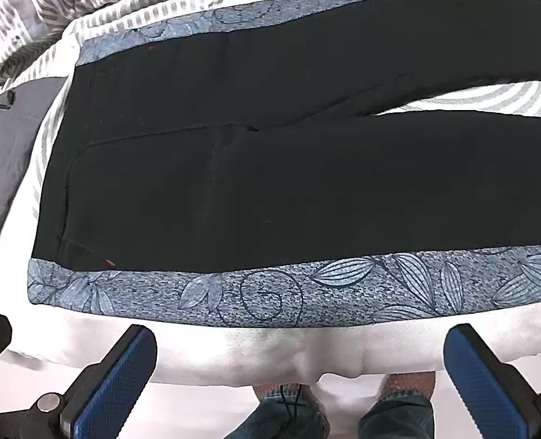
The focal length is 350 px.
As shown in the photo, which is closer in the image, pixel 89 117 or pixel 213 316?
pixel 213 316

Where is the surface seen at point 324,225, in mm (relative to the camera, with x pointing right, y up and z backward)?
(41, -4, -264)

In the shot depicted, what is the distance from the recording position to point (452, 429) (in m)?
0.666

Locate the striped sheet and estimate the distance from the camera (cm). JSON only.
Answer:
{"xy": [476, 100], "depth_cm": 28.0}

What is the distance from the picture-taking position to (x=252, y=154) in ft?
1.005

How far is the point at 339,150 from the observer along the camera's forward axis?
28.1 centimetres

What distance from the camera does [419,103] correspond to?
0.293m

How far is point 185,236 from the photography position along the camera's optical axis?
0.982ft

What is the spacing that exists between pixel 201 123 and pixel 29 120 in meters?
0.314

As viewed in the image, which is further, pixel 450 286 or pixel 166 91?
pixel 166 91

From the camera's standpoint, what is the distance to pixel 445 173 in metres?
0.241

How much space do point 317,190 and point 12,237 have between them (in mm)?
420

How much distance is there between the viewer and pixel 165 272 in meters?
0.289

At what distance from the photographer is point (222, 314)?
263 millimetres

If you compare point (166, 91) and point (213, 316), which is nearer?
point (213, 316)

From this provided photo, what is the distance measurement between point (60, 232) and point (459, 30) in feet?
1.589

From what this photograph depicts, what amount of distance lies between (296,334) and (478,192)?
6.94 inches

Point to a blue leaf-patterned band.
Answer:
[308, 291]

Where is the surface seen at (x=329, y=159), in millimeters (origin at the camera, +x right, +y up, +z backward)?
(48, 50, -282)
